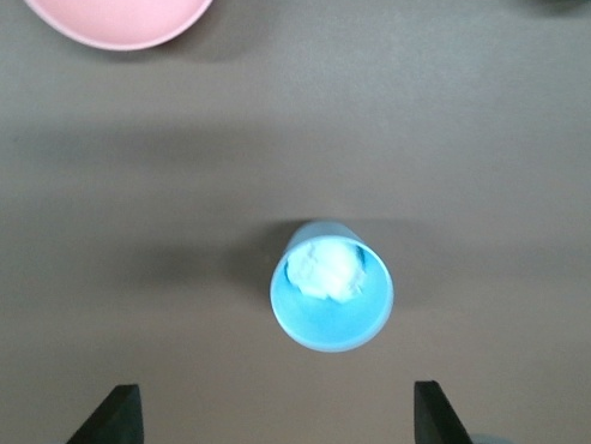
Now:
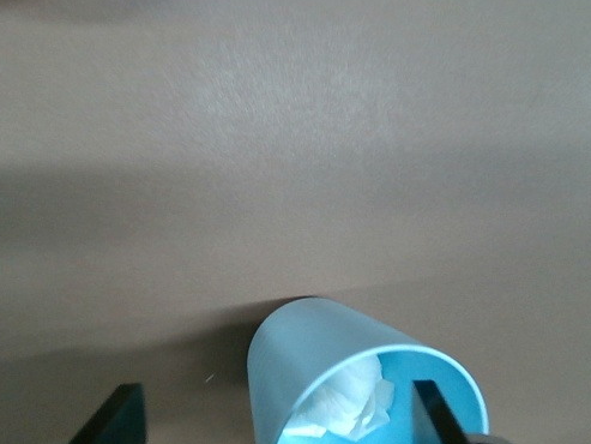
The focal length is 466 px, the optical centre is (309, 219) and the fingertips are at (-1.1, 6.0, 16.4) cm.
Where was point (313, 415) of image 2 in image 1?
[318, 281]
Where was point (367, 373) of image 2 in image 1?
[349, 264]
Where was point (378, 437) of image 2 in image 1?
[354, 304]
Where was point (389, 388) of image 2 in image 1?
[363, 276]
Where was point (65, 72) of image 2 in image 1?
[202, 87]
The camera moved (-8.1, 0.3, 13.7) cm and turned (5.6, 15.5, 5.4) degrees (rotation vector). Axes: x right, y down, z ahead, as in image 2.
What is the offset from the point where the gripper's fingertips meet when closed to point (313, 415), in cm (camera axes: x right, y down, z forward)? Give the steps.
Same point in image 1: (318, 281)
Lens distortion: small
With the camera's turn undone = (318, 281) rotated by (-5.6, -15.5, -5.4) degrees = (197, 336)
Shift in x = 197 − 313 = -116 px
Pixels from centre = 197 − 309 = -112 px
Depth = (focal length × move right − pixels from centre × move ahead) ÷ shift = (466 × (-8.1) − (-112) × 13.7) ÷ (-116) = (-3774.6 − (-1534.4)) ÷ (-116) = -2240.2 ÷ (-116) = 19.3 cm
Right of the camera = (x − centre x) × depth ÷ focal length = (313 − 309) × 19.3 ÷ 466 = 0.2 cm
Down from the camera = (y − centre y) × depth ÷ focal length = (415 − 219) × 19.3 ÷ 466 = 8.1 cm
From the fingertips = (right, down, depth) − fingertips = (0.2, 8.1, 19.3) − (-1.1, 6.0, 16.4) = (1.3, 2.1, 2.9) cm
Between the fingers? no
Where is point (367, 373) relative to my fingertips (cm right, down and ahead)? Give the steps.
Same point in image 1: (349, 264)
Lens distortion: small
With the camera's turn undone = (349, 264) rotated by (-5.6, -15.5, -5.4) degrees = (228, 314)
Shift in x = 228 − 367 = -139 px
Pixels from centre = 228 − 309 = -81 px
Depth = (focal length × move right − pixels from centre × move ahead) ÷ shift = (466 × (-8.1) − (-81) × 13.7) ÷ (-139) = (-3774.6 − (-1109.7)) ÷ (-139) = -2664.9 ÷ (-139) = 19.2 cm
Right of the camera = (x − centre x) × depth ÷ focal length = (367 − 309) × 19.2 ÷ 466 = 2.4 cm
Down from the camera = (y − centre y) × depth ÷ focal length = (373 − 219) × 19.2 ÷ 466 = 6.3 cm
From the fingertips = (right, down, depth) − fingertips = (2.4, 6.3, 19.2) − (-1.1, 6.0, 16.4) = (3.5, 0.3, 2.8) cm
Between the fingers? no
